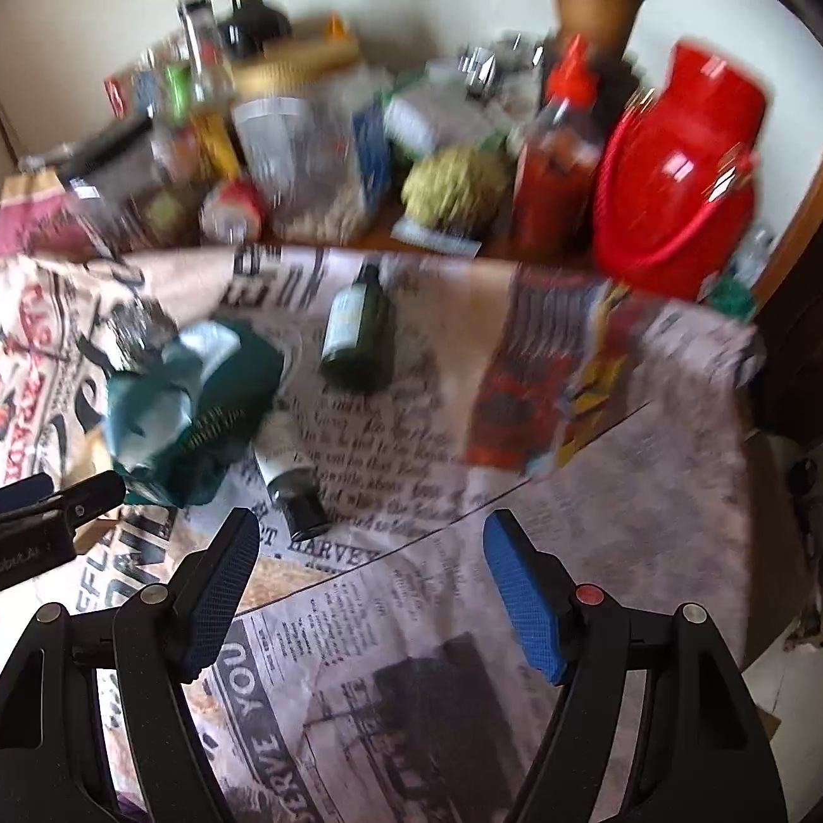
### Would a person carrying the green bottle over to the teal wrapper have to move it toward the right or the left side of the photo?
left

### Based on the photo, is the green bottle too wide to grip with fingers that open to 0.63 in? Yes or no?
yes

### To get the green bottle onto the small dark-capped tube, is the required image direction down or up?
down

